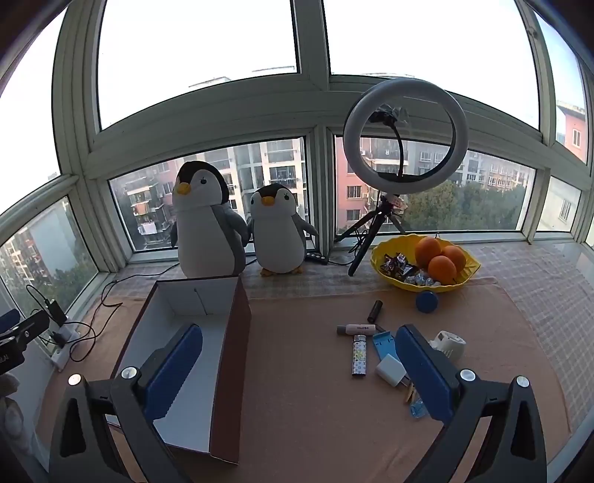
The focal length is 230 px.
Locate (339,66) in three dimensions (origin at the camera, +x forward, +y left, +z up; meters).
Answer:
(0.376, -0.094, 0.433)

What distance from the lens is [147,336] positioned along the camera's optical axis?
1.124ft

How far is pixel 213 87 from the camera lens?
0.371m

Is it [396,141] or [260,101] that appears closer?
[260,101]

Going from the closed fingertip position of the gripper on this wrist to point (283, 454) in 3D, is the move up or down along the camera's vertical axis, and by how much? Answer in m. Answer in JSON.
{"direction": "down", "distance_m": 0.233}

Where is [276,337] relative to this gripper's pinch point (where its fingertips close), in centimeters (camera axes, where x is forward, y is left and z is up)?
(28.0, 4.1, -11.1)

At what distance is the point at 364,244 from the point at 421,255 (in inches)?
6.18

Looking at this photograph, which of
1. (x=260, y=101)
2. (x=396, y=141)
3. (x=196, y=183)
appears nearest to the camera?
(x=260, y=101)

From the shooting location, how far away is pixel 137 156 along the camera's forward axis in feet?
1.471

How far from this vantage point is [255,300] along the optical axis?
1.627 ft

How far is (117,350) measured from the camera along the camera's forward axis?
1.207 feet

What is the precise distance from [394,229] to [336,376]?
473 millimetres

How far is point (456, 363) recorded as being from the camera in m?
0.307

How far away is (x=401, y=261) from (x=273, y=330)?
0.334 meters

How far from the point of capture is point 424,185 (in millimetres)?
421

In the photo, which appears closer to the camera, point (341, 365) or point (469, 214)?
point (341, 365)

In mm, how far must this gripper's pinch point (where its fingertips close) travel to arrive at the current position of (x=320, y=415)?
248

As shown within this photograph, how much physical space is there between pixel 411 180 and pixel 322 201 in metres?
0.215

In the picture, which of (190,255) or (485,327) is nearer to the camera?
(485,327)

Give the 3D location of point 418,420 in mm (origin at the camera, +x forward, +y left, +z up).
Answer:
(244, -180, -242)

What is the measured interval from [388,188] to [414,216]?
0.829ft

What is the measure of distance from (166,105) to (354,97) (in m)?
0.428

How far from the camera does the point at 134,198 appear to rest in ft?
1.891

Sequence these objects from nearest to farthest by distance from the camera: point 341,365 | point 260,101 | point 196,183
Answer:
point 341,365 → point 260,101 → point 196,183

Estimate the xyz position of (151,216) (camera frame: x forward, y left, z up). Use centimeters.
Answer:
(61.9, 47.1, 13.6)

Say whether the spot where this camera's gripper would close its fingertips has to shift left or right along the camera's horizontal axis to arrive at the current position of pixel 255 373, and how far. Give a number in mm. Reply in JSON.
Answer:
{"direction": "left", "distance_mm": 72}

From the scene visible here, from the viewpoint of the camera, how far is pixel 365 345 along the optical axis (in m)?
0.370
